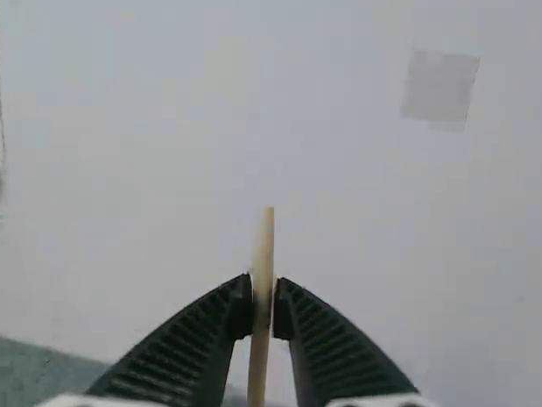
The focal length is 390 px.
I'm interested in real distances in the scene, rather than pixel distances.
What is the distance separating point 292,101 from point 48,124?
278 millimetres

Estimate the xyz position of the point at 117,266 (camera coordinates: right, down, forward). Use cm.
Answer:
(-18.0, 7.4, 47.1)

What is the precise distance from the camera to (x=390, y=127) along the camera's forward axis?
1.163 feet

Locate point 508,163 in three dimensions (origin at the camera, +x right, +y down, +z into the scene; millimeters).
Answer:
(204, -34, 336)

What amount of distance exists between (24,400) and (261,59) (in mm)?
435

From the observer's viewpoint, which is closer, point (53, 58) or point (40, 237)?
point (53, 58)

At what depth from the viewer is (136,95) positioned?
41.4cm

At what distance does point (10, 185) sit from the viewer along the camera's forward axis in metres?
0.483

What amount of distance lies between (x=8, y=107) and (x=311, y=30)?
1.157 ft

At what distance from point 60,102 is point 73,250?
172mm

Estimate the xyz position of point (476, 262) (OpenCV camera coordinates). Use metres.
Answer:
(0.192, 0.055, 0.365)

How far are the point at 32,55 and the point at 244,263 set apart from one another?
0.319m

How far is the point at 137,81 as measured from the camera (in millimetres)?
410

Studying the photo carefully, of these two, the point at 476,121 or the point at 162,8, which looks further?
the point at 162,8

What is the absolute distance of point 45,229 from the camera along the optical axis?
0.485 meters

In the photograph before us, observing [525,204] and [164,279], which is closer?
[525,204]

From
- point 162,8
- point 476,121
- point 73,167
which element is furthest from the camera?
point 73,167

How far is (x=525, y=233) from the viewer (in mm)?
348

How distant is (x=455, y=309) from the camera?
38.1 centimetres

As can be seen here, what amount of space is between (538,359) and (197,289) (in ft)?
1.163

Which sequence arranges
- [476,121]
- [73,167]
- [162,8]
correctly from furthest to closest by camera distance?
[73,167]
[162,8]
[476,121]

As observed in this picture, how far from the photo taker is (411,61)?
337mm

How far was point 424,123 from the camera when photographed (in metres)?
0.346
